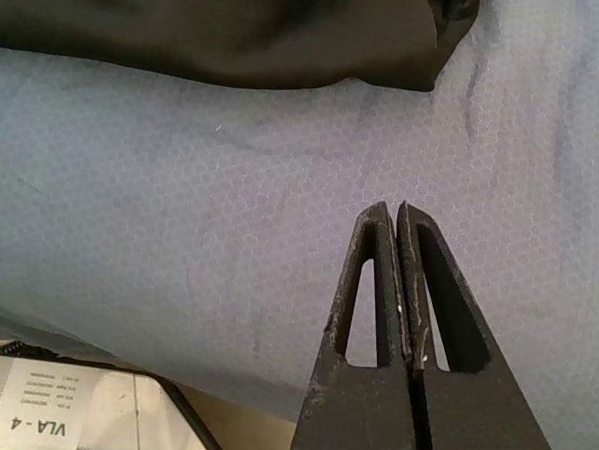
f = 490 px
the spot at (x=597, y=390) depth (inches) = 11.0
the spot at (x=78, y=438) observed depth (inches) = 28.0
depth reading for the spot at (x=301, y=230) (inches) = 12.1
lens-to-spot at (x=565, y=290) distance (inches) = 11.2
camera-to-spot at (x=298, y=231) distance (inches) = 12.1
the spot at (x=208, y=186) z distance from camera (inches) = 12.6
